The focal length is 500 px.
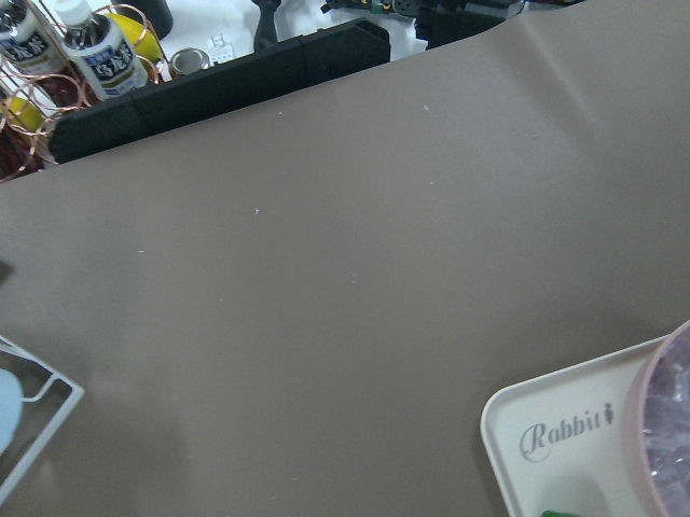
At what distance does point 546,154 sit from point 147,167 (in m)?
0.420

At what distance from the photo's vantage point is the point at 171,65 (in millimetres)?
638

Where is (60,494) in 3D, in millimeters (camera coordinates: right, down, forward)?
(-234, 193, 411)

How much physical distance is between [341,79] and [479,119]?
0.527ft

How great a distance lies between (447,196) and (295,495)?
311 millimetres

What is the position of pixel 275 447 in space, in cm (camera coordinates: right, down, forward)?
(-5.9, 15.7, 42.2)

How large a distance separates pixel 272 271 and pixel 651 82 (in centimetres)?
46.8

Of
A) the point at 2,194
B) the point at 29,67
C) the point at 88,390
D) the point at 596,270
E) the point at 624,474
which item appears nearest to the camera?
the point at 624,474

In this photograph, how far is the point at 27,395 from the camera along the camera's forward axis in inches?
17.41

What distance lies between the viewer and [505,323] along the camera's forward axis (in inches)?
17.99

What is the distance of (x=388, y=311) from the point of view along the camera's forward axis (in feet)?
1.524

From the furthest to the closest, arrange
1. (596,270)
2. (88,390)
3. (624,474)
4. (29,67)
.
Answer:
1. (29,67)
2. (596,270)
3. (88,390)
4. (624,474)

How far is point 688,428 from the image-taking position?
352 mm

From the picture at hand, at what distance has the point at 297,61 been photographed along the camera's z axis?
54.9 cm

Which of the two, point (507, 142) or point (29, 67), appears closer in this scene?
point (507, 142)

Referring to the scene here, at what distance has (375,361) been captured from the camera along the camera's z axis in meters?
0.447

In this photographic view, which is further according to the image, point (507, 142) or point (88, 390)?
point (507, 142)

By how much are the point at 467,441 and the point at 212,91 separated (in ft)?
1.400

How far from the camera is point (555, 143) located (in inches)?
20.84

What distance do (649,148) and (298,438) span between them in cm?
46.0

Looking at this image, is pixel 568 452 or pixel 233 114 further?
pixel 233 114

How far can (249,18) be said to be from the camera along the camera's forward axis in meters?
0.750

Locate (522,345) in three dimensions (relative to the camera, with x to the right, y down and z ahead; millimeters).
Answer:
(158, 75, 449)
